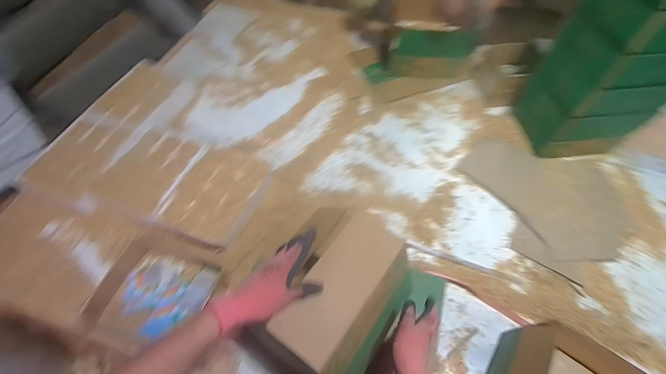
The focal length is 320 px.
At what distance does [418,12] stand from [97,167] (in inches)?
44.33

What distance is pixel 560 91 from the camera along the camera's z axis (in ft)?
2.561

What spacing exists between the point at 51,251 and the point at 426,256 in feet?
2.934

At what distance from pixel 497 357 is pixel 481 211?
0.353 m

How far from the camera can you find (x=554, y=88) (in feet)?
2.586

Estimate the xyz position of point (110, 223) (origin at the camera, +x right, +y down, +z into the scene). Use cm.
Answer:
(-54.2, 8.8, 78.8)

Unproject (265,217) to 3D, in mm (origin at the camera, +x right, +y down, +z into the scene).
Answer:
(-169, 77, 812)

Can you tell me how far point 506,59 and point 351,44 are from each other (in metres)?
0.543

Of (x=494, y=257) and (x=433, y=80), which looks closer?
(x=494, y=257)

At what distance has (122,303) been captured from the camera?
683 mm

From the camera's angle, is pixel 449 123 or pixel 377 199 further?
pixel 449 123

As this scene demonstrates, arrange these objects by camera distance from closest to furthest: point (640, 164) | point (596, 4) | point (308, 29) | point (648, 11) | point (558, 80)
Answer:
1. point (648, 11)
2. point (596, 4)
3. point (558, 80)
4. point (640, 164)
5. point (308, 29)

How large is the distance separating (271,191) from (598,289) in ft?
2.786

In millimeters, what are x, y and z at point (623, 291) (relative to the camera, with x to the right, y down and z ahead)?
(703, 252, 778)

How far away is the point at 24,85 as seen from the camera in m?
1.297

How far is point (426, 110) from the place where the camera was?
105.0 cm

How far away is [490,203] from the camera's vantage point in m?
0.878

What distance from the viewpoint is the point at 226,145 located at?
897 millimetres

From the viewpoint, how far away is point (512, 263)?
2.605ft

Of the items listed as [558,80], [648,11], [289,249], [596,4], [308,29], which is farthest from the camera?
[308,29]

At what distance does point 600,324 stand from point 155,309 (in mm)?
976

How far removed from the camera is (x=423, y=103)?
1.064 meters

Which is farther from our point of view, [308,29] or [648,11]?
[308,29]
